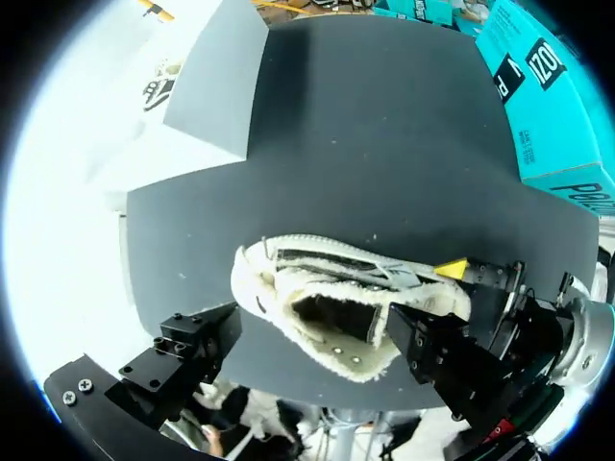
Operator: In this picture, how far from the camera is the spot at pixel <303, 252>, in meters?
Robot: Roughly 0.212 meters
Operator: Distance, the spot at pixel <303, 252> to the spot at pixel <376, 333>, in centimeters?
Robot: Roughly 11.0 centimeters
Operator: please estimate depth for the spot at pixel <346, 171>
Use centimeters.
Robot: Roughly 22.4 centimeters
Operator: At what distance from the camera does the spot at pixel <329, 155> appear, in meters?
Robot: Roughly 0.227 meters
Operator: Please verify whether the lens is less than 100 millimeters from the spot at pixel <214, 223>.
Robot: No
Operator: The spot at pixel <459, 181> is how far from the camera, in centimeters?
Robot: Roughly 19.0 centimeters
